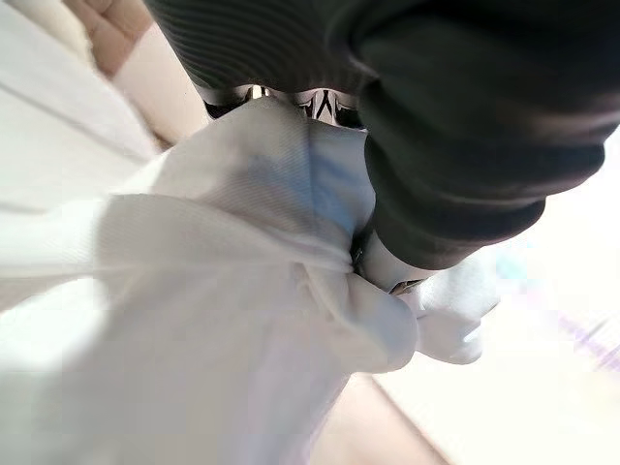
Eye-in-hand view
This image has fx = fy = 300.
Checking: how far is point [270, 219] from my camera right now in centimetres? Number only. 8.0
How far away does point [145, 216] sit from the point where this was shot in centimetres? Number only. 8.5
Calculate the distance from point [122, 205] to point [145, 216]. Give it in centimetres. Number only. 0.9
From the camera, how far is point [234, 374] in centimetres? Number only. 10.1
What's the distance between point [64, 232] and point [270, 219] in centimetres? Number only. 7.0
